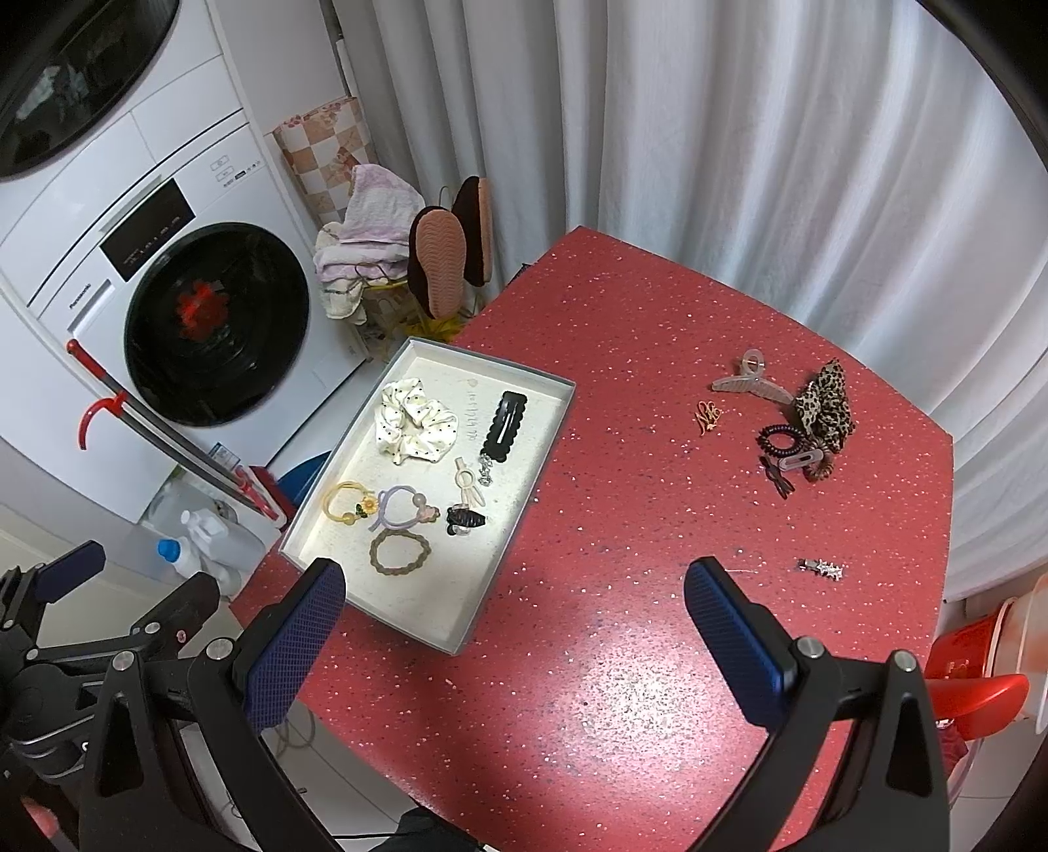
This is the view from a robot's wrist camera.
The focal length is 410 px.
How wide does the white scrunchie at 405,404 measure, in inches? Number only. 3.5
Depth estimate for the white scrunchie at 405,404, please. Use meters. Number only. 0.407
